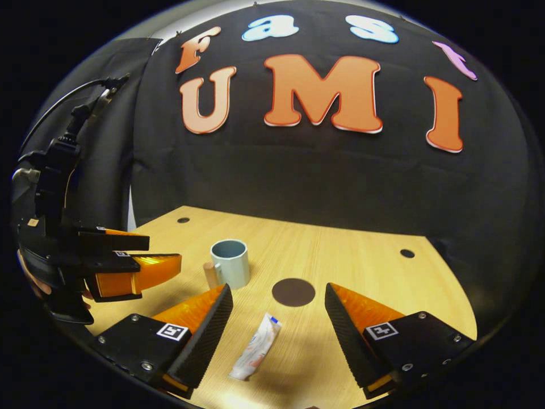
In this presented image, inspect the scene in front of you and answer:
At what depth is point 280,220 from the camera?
0.690 metres

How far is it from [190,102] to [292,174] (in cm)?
54.8

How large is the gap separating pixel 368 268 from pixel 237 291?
12.94 inches

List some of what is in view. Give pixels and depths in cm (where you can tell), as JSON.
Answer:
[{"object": "cup", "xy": [230, 262], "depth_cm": 31.8}, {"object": "white toothpaste tube", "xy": [256, 347]}, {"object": "coaster", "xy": [294, 292], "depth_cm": 34.0}]

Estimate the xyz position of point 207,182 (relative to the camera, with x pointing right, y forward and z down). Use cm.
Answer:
(-27.4, 73.1, -10.8)

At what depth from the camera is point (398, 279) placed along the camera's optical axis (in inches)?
13.18

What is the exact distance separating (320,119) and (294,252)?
1.444 feet

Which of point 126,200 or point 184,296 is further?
point 126,200

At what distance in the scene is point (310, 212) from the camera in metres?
0.629

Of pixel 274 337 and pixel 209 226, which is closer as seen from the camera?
pixel 274 337

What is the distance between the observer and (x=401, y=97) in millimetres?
325

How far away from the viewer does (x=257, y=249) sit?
1.656 ft

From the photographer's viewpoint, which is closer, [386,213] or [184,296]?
[184,296]

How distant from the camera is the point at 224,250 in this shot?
0.375 metres

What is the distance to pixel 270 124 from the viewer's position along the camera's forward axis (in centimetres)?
52.7

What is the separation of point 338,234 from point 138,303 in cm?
62.3

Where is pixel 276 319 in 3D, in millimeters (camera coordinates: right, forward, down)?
(6, 270, 236)

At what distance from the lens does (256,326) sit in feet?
0.826
